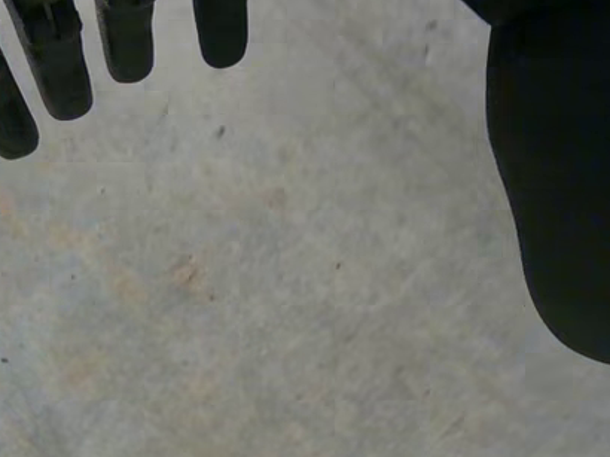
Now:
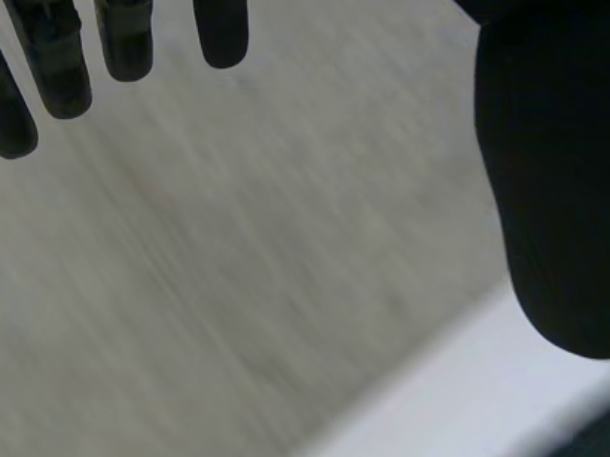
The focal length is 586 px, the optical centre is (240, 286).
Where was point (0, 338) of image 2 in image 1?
[312, 315]
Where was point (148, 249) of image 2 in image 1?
[465, 188]
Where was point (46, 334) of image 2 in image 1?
[361, 304]
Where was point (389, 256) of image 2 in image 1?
out of view
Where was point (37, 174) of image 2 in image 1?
[323, 126]
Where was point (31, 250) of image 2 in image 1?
[330, 213]
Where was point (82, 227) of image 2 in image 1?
[382, 175]
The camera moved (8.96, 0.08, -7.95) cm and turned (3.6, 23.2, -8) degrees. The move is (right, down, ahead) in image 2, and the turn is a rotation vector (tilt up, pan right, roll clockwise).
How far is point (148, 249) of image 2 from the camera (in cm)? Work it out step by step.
Match in image 1: (465, 188)
Lens distortion: small
Corrected for the turn = (465, 188) rotated by (-3.6, -23.2, 8) degrees = (225, 245)
Disparity in x = 225 - 148 = 77 px
Pixels from centre = 225 - 240 = -15 px
Depth = (focal length * move right - pixels from centre * move ahead) / disparity = (586 * 8.96 - (-15) * (-7.95)) / 77 = (5250.56 - 119.25) / 77 = 5131.31 / 77 = 66.6 cm
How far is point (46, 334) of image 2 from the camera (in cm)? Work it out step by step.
Match in image 1: (361, 304)
Lens distortion: small
Corrected for the turn = (361, 304) rotated by (-3.6, -23.2, 8) degrees = (115, 341)
Disparity in x = 115 - 46 = 69 px
Pixels from centre = 115 - 240 = -125 px
Depth = (focal length * move right - pixels from centre * move ahead) / disparity = (586 * 8.96 - (-125) * (-7.95)) / 69 = (5250.56 - 993.75) / 69 = 4256.81 / 69 = 61.7 cm
